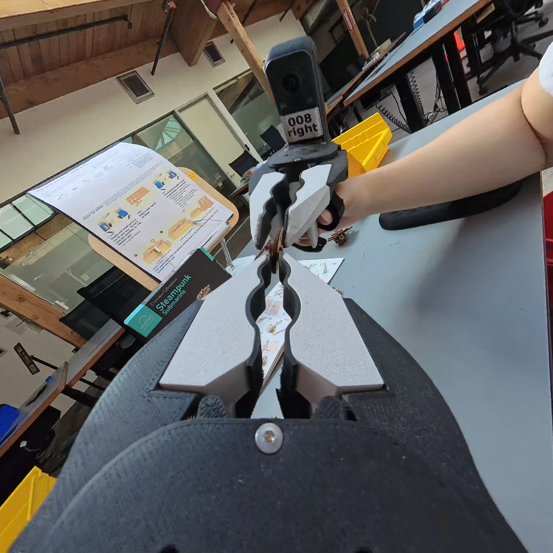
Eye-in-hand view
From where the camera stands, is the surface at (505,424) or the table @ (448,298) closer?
The surface at (505,424).
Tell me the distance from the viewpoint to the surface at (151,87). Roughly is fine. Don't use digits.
Four hundred fourteen centimetres.
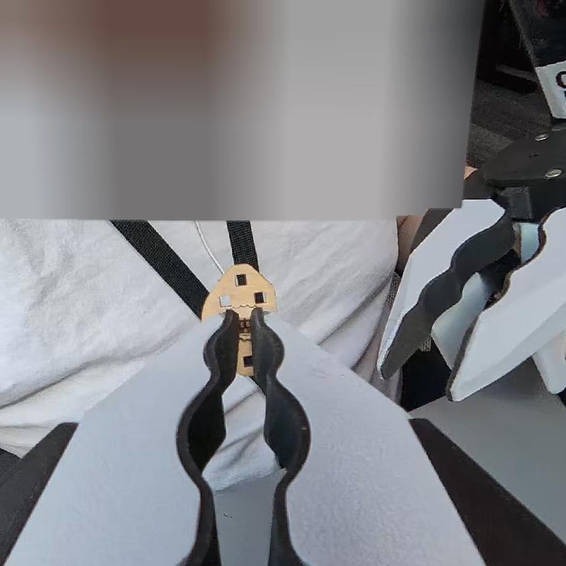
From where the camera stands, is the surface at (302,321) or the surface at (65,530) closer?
The surface at (65,530).
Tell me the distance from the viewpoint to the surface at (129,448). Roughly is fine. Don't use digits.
Nine centimetres.
